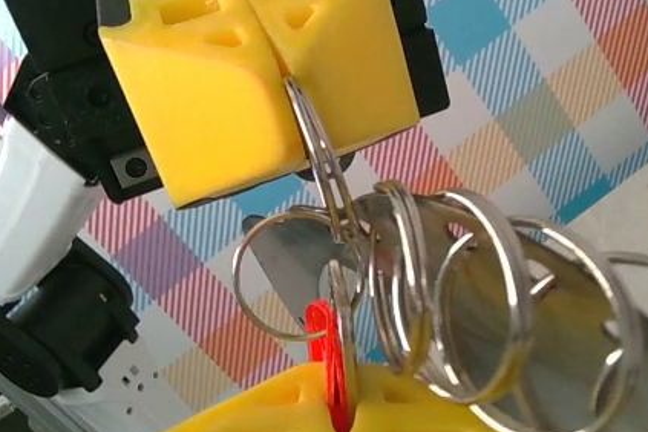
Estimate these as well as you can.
Tell the distance of the fingers tips to the red tag at (331, 353). I need it in centimeters. Tell me briefly.
Answer:
Right now, the red tag at (331, 353) is 1.3 centimeters from the gripper tips.
